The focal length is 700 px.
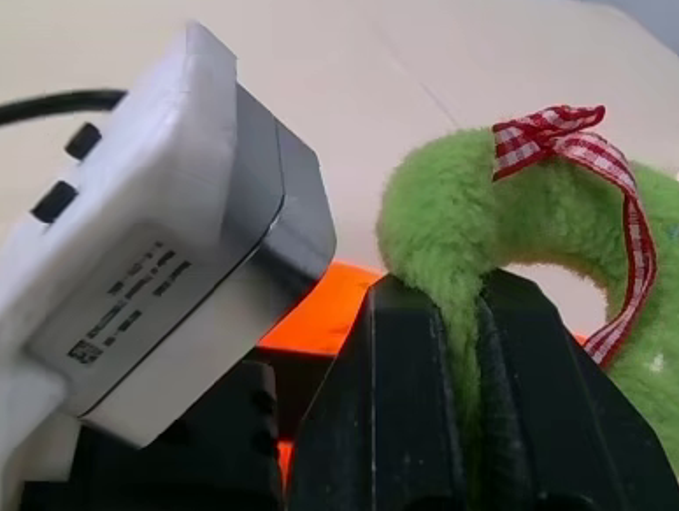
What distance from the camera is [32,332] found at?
0.257 ft

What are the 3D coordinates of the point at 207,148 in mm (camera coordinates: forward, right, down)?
(77, -14, -12)

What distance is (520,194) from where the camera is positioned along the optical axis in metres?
0.09

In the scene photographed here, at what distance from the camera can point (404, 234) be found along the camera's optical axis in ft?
0.27

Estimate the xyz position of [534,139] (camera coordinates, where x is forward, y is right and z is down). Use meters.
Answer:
(0.090, 0.026, -0.015)

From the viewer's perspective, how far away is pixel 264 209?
84 millimetres

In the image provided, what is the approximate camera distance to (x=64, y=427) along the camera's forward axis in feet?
0.30

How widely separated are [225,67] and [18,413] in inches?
1.96

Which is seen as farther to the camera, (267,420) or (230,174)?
(267,420)

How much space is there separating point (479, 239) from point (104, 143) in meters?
0.05

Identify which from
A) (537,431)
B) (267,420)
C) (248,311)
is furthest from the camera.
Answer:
(267,420)

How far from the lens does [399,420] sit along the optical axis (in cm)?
6.4

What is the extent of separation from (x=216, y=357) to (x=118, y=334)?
1.3cm

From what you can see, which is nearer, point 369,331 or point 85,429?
point 369,331

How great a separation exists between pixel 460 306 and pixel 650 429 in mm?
25

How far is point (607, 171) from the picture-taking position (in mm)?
90

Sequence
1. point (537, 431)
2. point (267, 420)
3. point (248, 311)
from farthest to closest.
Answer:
point (267, 420), point (248, 311), point (537, 431)

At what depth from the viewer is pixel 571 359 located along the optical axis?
0.08 meters

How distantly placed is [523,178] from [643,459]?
1.57 inches

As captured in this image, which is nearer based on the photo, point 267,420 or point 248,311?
point 248,311

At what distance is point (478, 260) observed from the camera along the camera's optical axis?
8.5 cm

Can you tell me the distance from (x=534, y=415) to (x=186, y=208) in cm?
4.2

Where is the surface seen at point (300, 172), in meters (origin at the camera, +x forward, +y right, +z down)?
(0.100, -0.005, -0.012)
